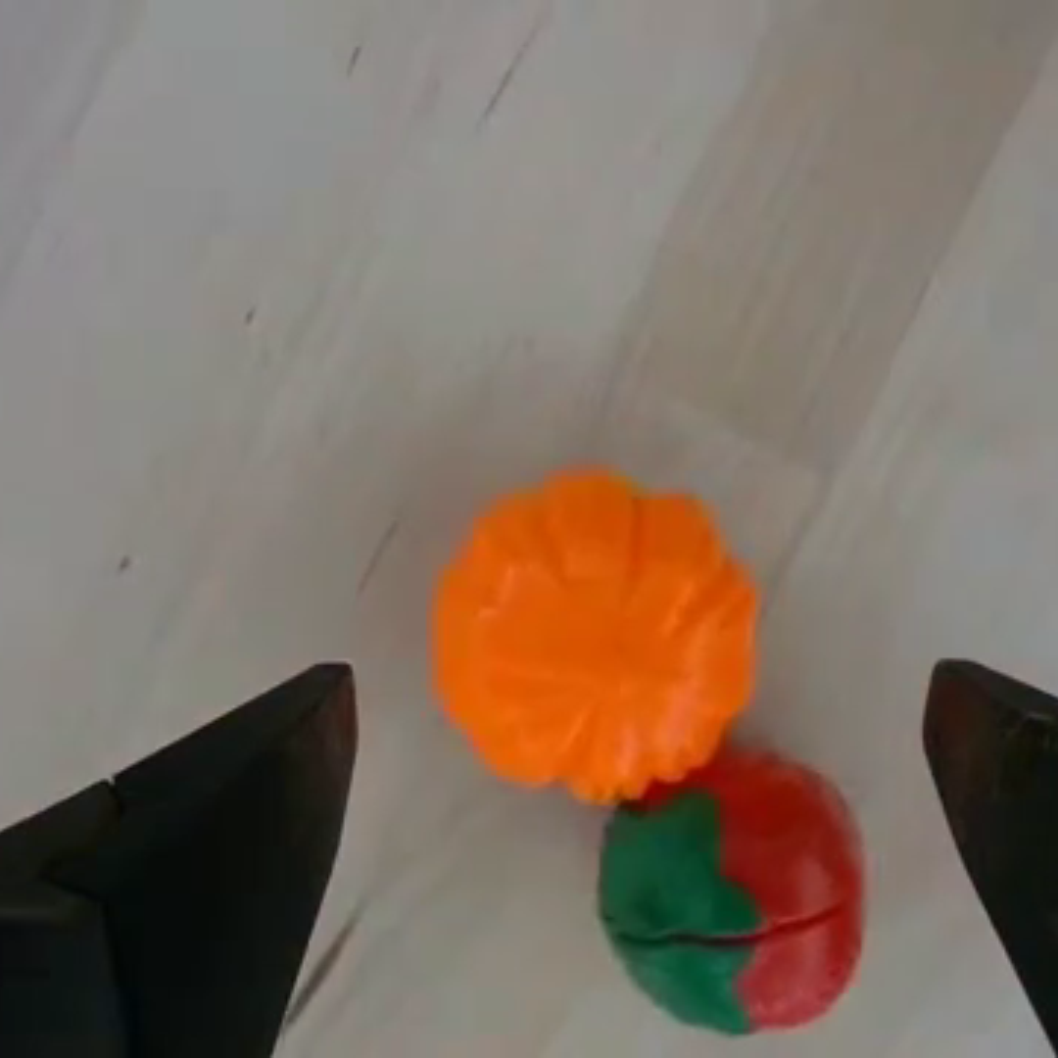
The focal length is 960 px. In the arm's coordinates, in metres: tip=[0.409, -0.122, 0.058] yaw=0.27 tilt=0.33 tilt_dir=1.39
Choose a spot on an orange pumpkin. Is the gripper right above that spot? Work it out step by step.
Orange pumpkin: at (595, 630)
Going straight down, the gripper lands at: (582, 670)
Error right in the image ≈ 0.001 m
Error up in the image ≈ 0.005 m
Image right, in the arm's axes = (cos(yaw), sin(yaw)) = (cos(0.27), sin(0.27)) = (0.964, 0.267)
Image up, in the arm's axes = (-sin(yaw), cos(yaw)) = (-0.267, 0.964)
Move = error right · image right + error up · image up = 0.001 · (0.964, 0.267) + 0.005 · (-0.267, 0.964) = (0.000, 0.005) m
Goal = tip + move = (0.409, -0.122) + (0.000, 0.005) = (0.409, -0.117) m
Distance to move = √(0.000² + 0.005²) = 0.005 m
Lined up (within 0.02 m)? 0.005 < 0.02, so yes
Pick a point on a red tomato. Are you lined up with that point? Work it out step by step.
Red tomato: at (727, 889)
Going straight down, the gripper lands at: (582, 670)
Error right in the image ≈ 0.019 m
Error up in the image ≈ -0.031 m
Image right, in the arm's axes = (cos(yaw), sin(yaw)) = (cos(0.27), sin(0.27)) = (0.964, 0.267)
Image up, in the arm's axes = (-sin(yaw), cos(yaw)) = (-0.267, 0.964)
Move = error right · image right + error up · image up = 0.019 · (0.964, 0.267) + (-0.031) · (-0.267, 0.964) = (0.027, -0.025) m
Goal = tip + move = (0.409, -0.122) + (0.027, -0.025) = (0.436, -0.147) m
Distance to move = √(0.027² + (-0.025)²) = 0.037 m
Lined up (within 0.02 m)? 0.037 ≥ 0.02, so no
